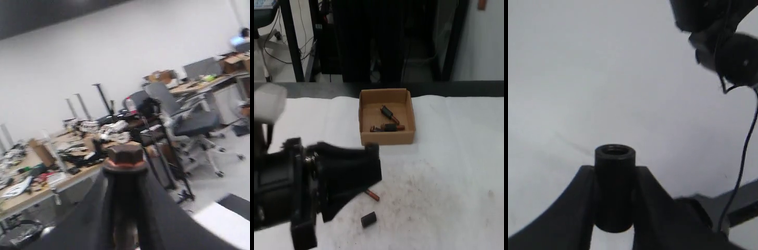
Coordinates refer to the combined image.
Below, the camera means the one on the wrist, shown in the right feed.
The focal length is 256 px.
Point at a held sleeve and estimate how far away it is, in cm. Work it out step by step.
Location: (615, 195)
Endpoints: (615, 144), (615, 232)
Size in the image = 232 - 144 = 88 px
True size ~ 3.6 cm
Depth = focal length * true size / size in the image = 256 * 3.6 / 88 = 10.5 cm
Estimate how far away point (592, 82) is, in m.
0.692
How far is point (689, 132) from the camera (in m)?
0.684
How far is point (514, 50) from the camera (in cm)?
70.6
